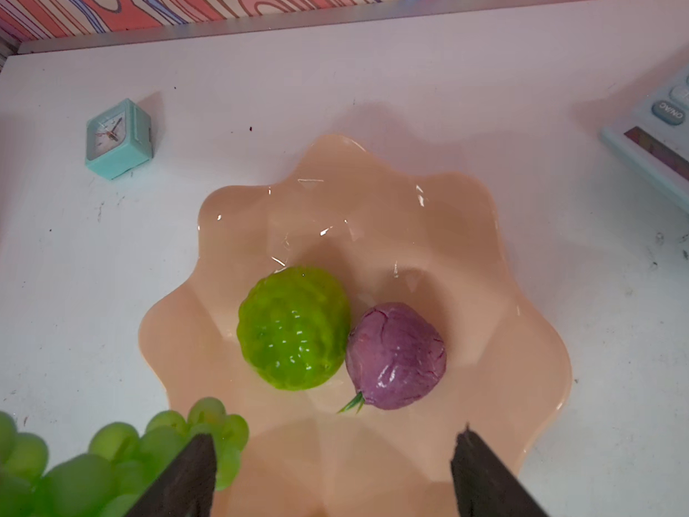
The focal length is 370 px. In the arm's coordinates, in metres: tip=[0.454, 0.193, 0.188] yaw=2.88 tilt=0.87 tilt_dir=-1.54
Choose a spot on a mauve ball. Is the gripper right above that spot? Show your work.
Mauve ball: at (397, 358)
Spot straight below the gripper: (413, 413)
Offset right in the picture ≈ 0.000 m
Offset up in the picture ≈ 0.028 m
Picture right, in the arm's axes = (cos(yaw), sin(yaw)) = (cos(2.88), sin(2.88)) = (-0.966, 0.259)
Picture up, in the arm's axes = (-sin(yaw), cos(yaw)) = (-0.259, -0.966)
Move = offset right × picture right + offset up × picture up = 0.000 × (-0.966, 0.259) + 0.028 × (-0.259, -0.966) = (-0.007, -0.027) m
Goal = tip + move = (0.454, 0.193) + (-0.007, -0.027) = (0.447, 0.166) m
Distance to move = √((-0.007)² + (-0.027)²) = 0.028 m
Lined up (within 0.02 m)? 0.028 ≥ 0.02, so no
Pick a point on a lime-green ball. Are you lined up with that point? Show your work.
Lime-green ball: at (294, 326)
Spot straight below the gripper: (413, 413)
Offset right in the picture ≈ -0.058 m
Offset up in the picture ≈ 0.046 m
Picture right, in the arm's axes = (cos(yaw), sin(yaw)) = (cos(2.88), sin(2.88)) = (-0.966, 0.259)
Picture up, in the arm's axes = (-sin(yaw), cos(yaw)) = (-0.259, -0.966)
Move = offset right × picture right + offset up × picture up = -0.058 × (-0.966, 0.259) + 0.046 × (-0.259, -0.966) = (0.044, -0.059) m
Goal = tip + move = (0.454, 0.193) + (0.044, -0.059) = (0.498, 0.134) m
Distance to move = √(0.044² + (-0.059)²) = 0.074 m
Lined up (within 0.02 m)? 0.074 ≥ 0.02, so no
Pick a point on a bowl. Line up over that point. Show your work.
Bowl: at (338, 501)
Spot straight below the gripper: (413, 413)
Offset right in the picture ≈ -0.047 m
Offset up in the picture ≈ -0.046 m
Picture right, in the arm's axes = (cos(yaw), sin(yaw)) = (cos(2.88), sin(2.88)) = (-0.966, 0.259)
Picture up, in the arm's axes = (-sin(yaw), cos(yaw)) = (-0.259, -0.966)
Move = offset right × picture right + offset up × picture up = -0.047 × (-0.966, 0.259) + (-0.046) × (-0.259, -0.966) = (0.057, 0.032) m
Goal = tip + move = (0.454, 0.193) + (0.057, 0.032) = (0.511, 0.225) m
Distance to move = √(0.057² + 0.032²) = 0.065 m
Lined up before moving (within 0.02 m)? 0.065 ≥ 0.02, so no
